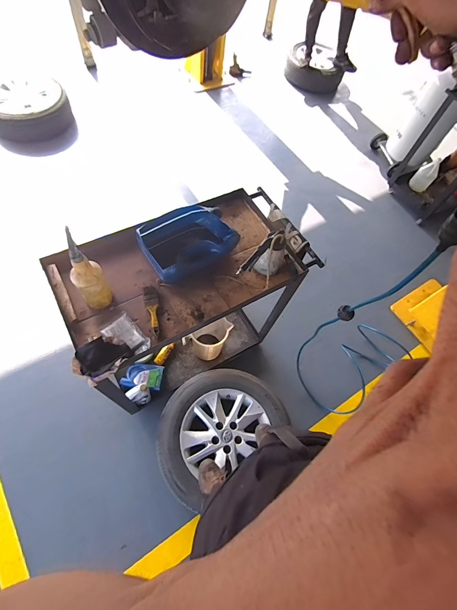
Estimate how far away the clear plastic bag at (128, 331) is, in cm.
93.6
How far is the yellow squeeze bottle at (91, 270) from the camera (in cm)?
87.0
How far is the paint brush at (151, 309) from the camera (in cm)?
98.4
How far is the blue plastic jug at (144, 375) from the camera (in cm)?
154.9
